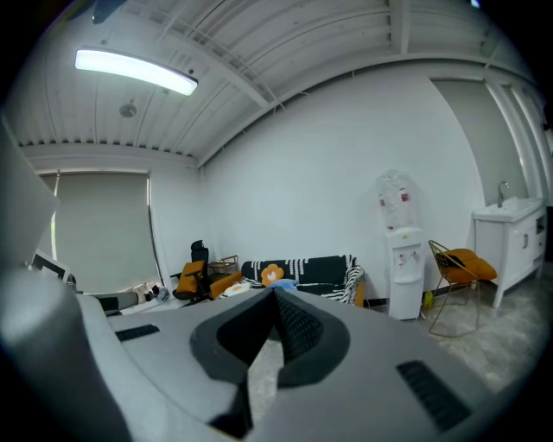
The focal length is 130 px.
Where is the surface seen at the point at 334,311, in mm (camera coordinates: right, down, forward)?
(35, 52, 66)

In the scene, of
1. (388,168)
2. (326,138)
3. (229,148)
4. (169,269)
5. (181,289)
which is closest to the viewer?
(388,168)

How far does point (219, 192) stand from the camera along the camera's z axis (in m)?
2.268

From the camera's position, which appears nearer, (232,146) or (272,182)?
(272,182)

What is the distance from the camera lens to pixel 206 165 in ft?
8.174

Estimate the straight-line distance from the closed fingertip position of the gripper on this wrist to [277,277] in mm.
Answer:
1517

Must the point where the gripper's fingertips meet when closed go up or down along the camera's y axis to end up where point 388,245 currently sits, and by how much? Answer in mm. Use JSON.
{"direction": "down", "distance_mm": 104}

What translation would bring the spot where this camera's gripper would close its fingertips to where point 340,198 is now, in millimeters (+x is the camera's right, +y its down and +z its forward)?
(665, -328, 1130)

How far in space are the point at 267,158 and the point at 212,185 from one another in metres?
1.365

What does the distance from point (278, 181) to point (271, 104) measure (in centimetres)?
106.8

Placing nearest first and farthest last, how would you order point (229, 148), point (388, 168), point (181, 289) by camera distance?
point (388, 168), point (181, 289), point (229, 148)

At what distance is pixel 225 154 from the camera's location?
6.994ft

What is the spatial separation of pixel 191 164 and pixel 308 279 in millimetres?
2954

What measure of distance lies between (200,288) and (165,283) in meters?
0.728

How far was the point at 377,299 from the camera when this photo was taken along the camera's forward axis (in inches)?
42.68

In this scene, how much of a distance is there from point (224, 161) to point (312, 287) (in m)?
2.420

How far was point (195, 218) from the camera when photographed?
228.1 cm

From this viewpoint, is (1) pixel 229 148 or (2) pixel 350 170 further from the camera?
(1) pixel 229 148

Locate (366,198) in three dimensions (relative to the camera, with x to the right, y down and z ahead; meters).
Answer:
(0.873, -0.252, 1.102)

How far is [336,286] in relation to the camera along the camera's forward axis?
3.764ft

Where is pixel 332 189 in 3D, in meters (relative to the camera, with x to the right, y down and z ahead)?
(0.582, -0.371, 1.273)

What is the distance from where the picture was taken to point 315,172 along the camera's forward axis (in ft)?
4.416

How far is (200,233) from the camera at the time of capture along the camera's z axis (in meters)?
2.309

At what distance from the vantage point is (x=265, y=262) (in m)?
1.759

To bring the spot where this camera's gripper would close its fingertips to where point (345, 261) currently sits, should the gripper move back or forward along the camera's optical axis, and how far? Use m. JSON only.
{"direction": "forward", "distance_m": 1.091}

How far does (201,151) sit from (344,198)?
2.724 metres

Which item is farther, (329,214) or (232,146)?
(232,146)
